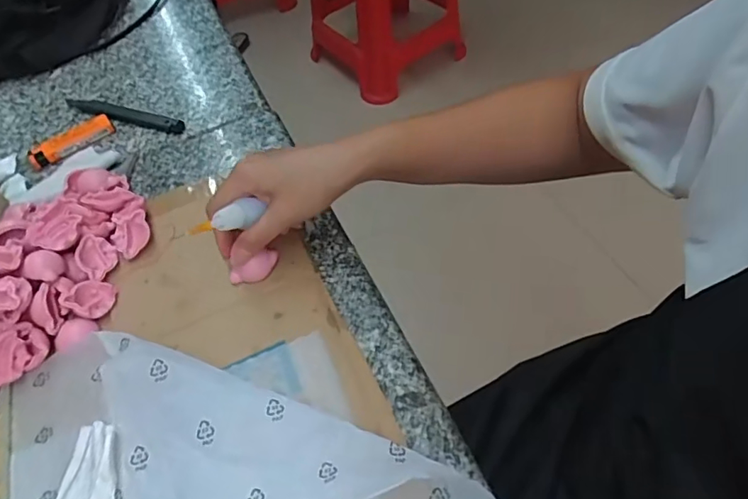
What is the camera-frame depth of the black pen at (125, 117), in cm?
53.1
